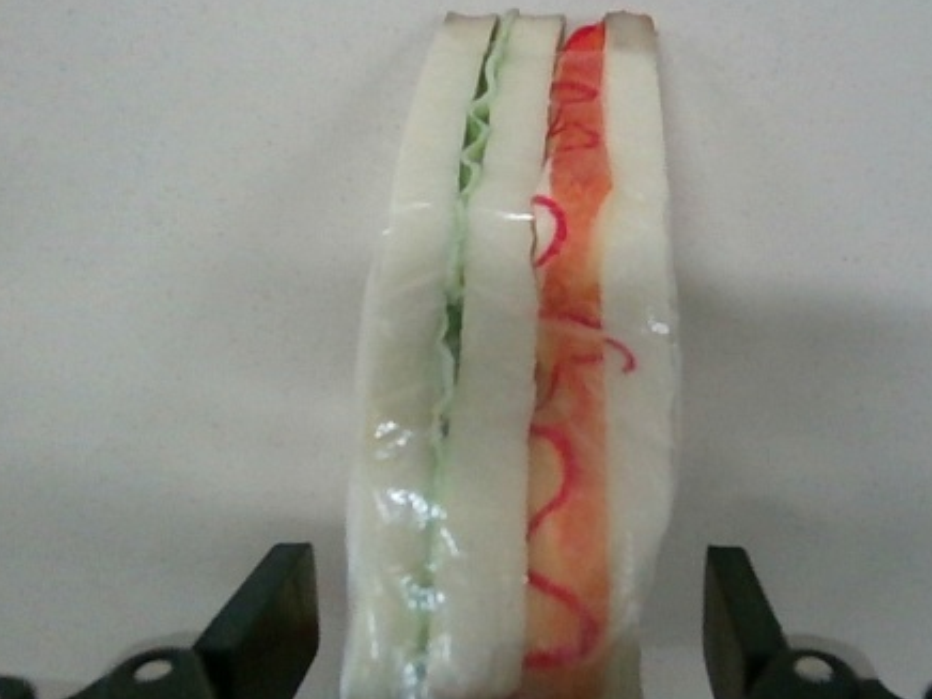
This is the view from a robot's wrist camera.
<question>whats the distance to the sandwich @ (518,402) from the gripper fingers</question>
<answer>That's about 0.054 metres.</answer>
